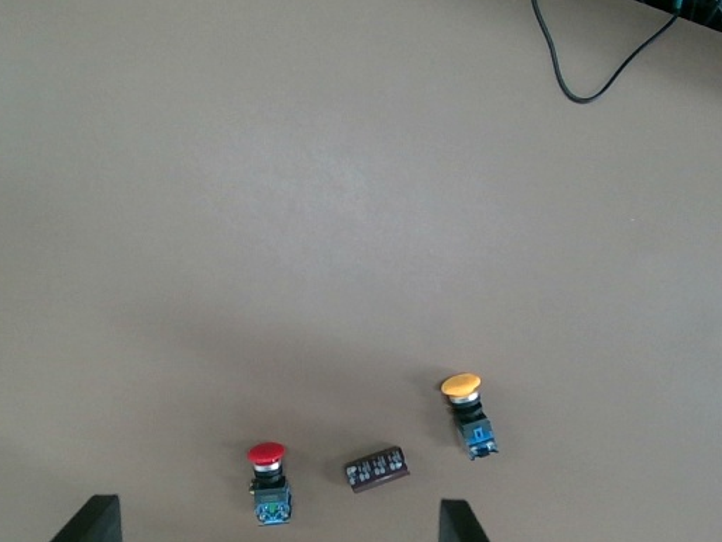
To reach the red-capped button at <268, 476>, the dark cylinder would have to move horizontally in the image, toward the left.
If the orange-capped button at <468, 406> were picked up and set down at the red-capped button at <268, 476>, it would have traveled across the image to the left.
